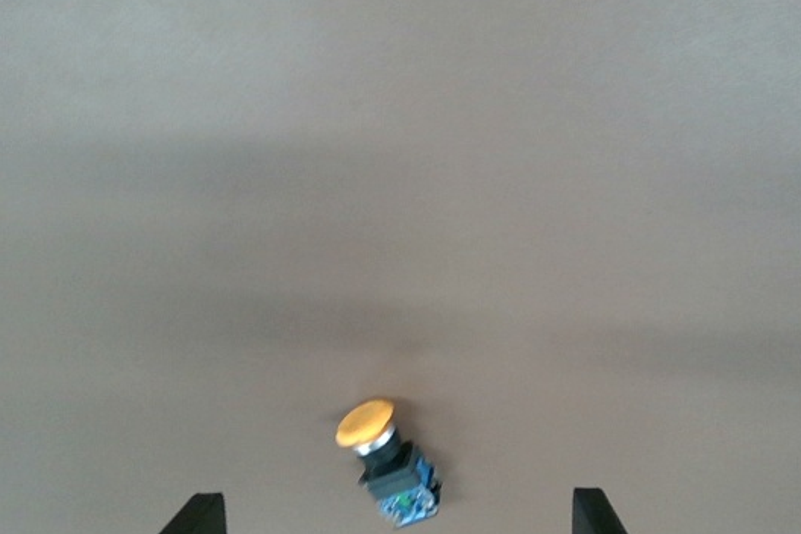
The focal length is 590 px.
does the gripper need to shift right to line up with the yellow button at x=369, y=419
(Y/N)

N

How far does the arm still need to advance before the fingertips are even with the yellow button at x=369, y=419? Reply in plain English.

The along-axis distance from the fingertips to the yellow button at x=369, y=419 works out to 19.4 centimetres.

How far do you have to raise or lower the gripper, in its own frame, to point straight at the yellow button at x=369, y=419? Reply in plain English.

The up/down offset of the yellow button at x=369, y=419 from the tool axis, in the end effector's frame, is 4.0 centimetres down.

